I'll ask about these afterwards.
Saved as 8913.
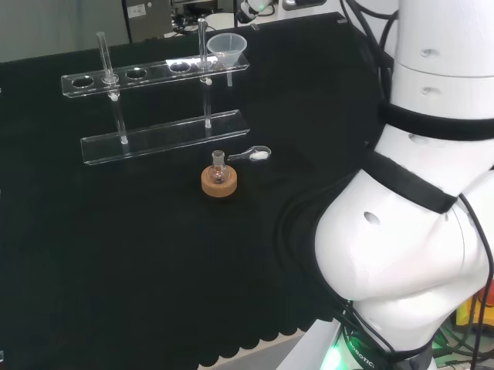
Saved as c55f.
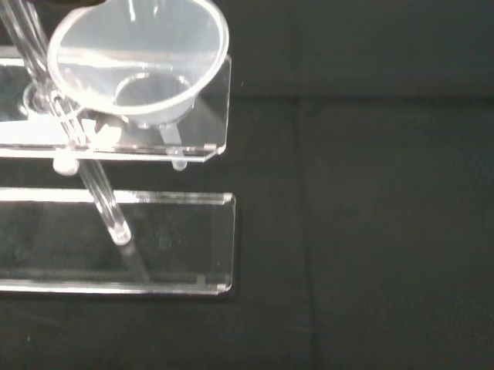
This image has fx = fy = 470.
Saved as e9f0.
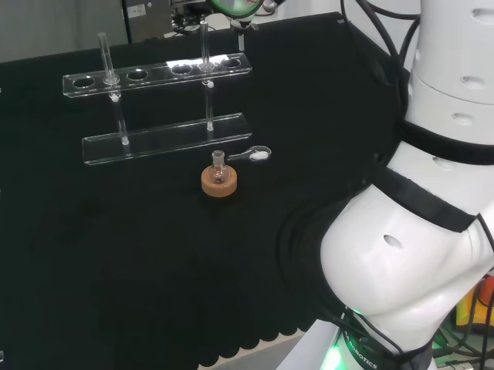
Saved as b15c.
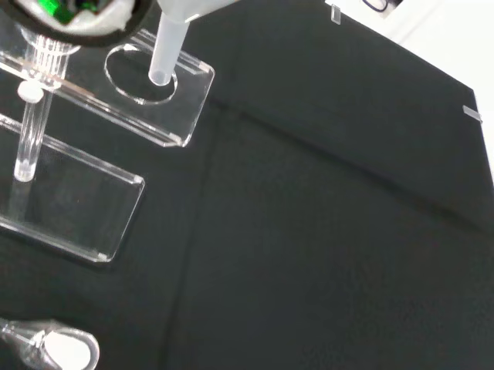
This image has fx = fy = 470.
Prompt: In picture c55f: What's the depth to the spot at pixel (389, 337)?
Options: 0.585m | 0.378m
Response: 0.378m

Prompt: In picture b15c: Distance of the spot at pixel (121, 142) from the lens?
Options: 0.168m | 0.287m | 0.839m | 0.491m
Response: 0.491m

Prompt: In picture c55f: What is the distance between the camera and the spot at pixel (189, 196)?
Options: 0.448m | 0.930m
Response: 0.448m

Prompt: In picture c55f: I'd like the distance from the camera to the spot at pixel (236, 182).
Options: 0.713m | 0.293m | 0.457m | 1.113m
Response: 0.457m

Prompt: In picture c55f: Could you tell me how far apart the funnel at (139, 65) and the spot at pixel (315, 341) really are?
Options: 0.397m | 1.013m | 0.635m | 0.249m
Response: 0.249m

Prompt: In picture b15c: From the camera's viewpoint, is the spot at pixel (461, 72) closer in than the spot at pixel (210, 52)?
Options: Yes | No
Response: No

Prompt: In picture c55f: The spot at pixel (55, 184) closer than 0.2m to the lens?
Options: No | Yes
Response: No

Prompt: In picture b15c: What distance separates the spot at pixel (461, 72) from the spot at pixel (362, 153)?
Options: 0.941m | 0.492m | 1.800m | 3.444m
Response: 0.941m

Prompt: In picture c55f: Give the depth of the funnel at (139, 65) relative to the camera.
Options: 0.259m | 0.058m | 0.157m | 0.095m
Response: 0.259m

